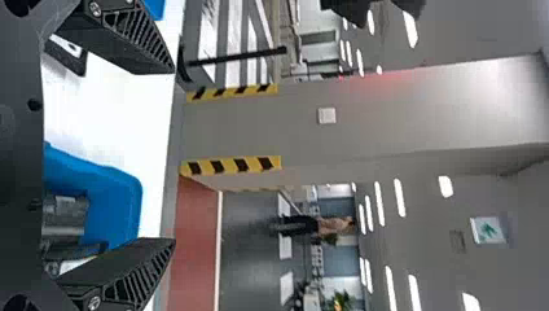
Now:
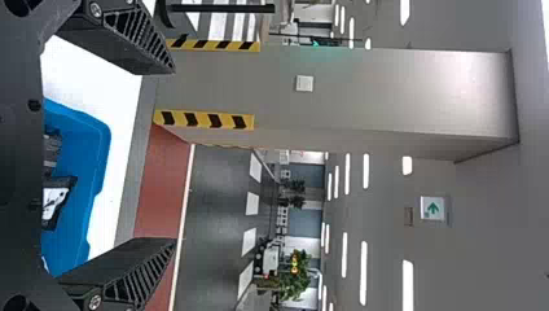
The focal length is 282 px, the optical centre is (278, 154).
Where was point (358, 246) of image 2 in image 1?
[405, 281]
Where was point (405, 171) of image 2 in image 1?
[446, 193]
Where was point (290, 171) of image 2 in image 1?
[319, 208]
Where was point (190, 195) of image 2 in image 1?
[223, 244]
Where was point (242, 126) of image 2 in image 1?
[269, 167]
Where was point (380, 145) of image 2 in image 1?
[415, 168]
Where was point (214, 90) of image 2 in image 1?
[237, 134]
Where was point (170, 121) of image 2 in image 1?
[196, 170]
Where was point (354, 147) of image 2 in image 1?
[386, 173]
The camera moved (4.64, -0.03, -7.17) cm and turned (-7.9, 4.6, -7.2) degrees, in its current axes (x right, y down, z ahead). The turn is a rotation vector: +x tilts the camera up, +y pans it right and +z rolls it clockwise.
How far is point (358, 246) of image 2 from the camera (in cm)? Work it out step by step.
Match in image 1: (405, 281)
Lens distortion: small
Corrected for the turn = (405, 281) rotated by (7.9, -4.6, 7.2) degrees = (360, 246)
Disparity in x = 360 - 358 = 2 px, too small to triangulate
Estimated depth ≈ 686.0 cm
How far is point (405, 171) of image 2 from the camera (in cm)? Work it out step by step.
Match in image 1: (446, 193)
Lens distortion: small
Corrected for the turn = (446, 193) rotated by (7.9, -4.6, 7.2) degrees = (411, 171)
Disparity in x = 411 - 405 = 6 px, too small to triangulate
Estimated depth ≈ 410.5 cm
